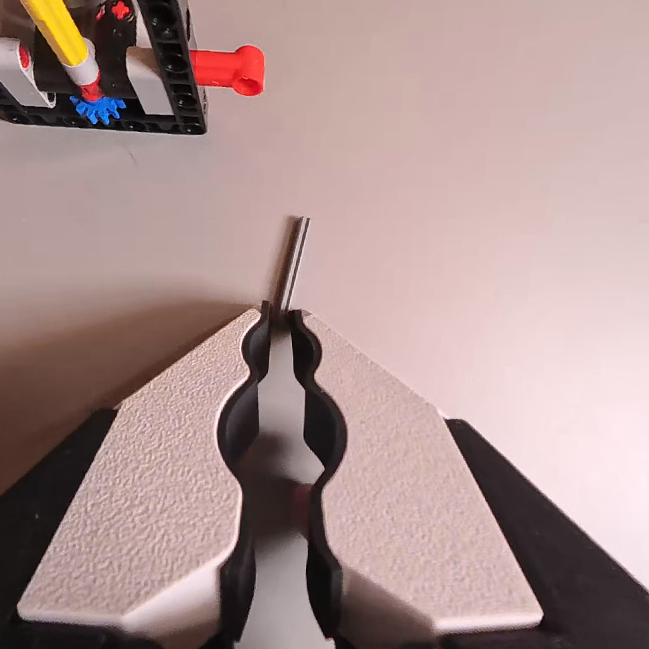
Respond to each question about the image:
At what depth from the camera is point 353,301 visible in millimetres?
159

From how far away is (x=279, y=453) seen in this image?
5.99 inches

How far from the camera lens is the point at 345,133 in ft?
0.536

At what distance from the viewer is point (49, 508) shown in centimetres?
7.2

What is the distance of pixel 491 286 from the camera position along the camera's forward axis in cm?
16.4

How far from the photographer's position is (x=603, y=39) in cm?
17.6

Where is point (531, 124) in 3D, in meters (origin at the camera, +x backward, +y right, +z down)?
(-0.170, 0.060, -0.058)

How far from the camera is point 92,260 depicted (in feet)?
0.496

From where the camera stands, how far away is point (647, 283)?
0.170 meters

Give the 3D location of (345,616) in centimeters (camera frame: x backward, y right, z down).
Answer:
(-7.1, 0.3, 4.0)

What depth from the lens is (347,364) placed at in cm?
10.9
